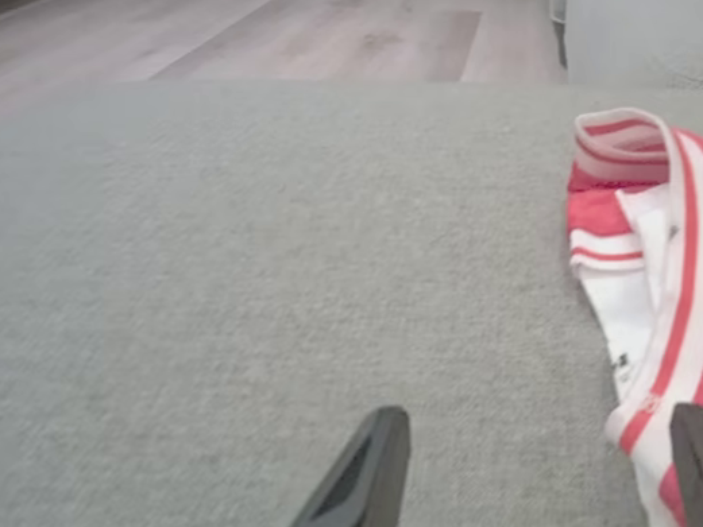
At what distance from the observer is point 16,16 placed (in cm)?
235.6

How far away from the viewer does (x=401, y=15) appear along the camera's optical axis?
2.22 metres

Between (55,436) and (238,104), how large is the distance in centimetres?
23.9

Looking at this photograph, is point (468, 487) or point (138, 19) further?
point (138, 19)

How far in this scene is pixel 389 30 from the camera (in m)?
2.06

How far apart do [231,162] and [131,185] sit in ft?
0.14

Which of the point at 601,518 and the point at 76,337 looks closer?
the point at 601,518

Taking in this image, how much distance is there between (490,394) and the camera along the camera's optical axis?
178 mm

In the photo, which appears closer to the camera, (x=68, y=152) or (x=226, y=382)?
(x=226, y=382)

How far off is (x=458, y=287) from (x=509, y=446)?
0.07 m

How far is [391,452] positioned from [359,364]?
4.02 inches

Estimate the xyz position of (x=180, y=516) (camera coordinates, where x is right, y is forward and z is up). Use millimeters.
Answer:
(-41, 165, -61)

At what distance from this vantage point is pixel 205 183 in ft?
1.01

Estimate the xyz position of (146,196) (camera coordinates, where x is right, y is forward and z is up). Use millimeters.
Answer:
(-80, 306, 25)

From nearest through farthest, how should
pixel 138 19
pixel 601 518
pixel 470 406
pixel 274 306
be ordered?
1. pixel 601 518
2. pixel 470 406
3. pixel 274 306
4. pixel 138 19

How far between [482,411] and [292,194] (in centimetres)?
14.6

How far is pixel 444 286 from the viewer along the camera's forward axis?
0.22 metres

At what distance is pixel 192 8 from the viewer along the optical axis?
2364mm

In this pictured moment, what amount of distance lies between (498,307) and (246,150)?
0.555 ft

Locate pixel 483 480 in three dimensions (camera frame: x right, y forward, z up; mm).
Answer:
(31, 156, -53)

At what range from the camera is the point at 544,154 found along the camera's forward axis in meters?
0.30

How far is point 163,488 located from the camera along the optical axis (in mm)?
173

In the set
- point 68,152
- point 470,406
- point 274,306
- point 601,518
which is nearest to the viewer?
point 601,518
